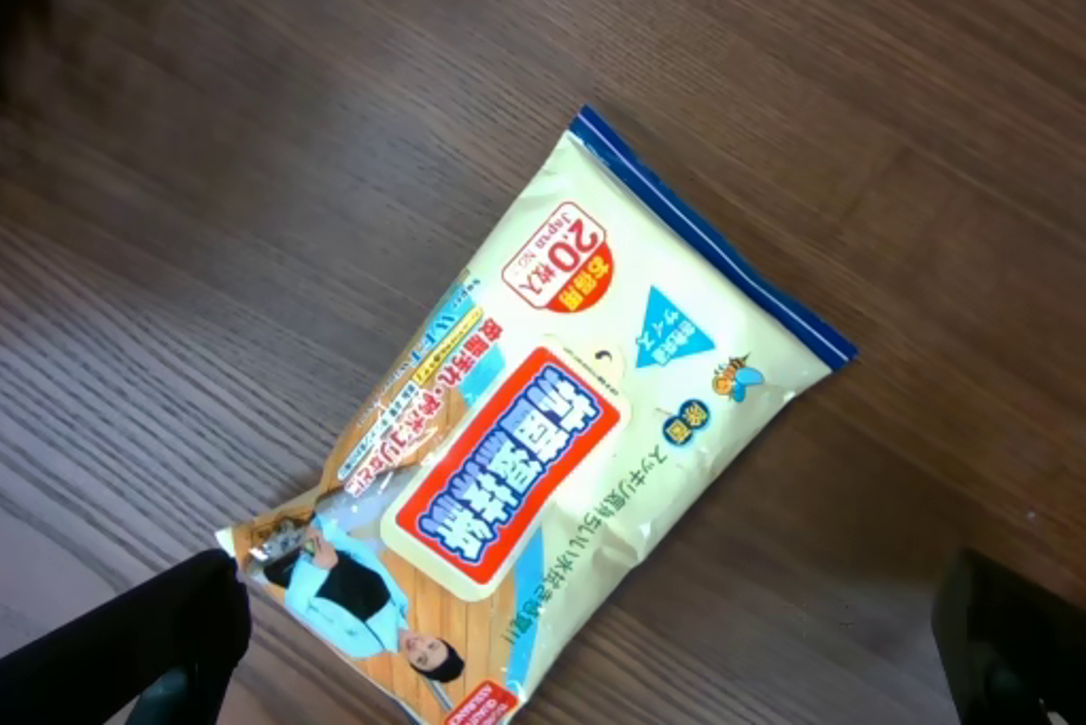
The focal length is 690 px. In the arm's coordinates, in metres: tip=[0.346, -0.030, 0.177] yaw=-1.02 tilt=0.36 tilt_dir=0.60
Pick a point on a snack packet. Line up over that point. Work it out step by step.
Snack packet: at (613, 353)
Where the gripper would land: (598, 393)
Offset right in the picture ≈ 0.005 m
Offset up in the picture ≈ 0.014 m
Picture right, in the arm's axes = (cos(yaw), sin(yaw)) = (cos(-1.02), sin(-1.02)) = (0.523, -0.852)
Picture up, in the arm's axes = (-sin(yaw), cos(yaw)) = (0.852, 0.523)
Move = offset right * picture right + offset up * picture up = 0.005 * (0.523, -0.852) + 0.014 * (0.852, 0.523) = (0.015, 0.003) m
Goal = tip + move = (0.346, -0.030) + (0.015, 0.003) = (0.361, -0.027) m
Length of the move = sqrt(0.015^2 + 0.003^2) = 0.015 m
Lined up to begin with (within 0.02 m)? 0.015 < 0.02, so yes
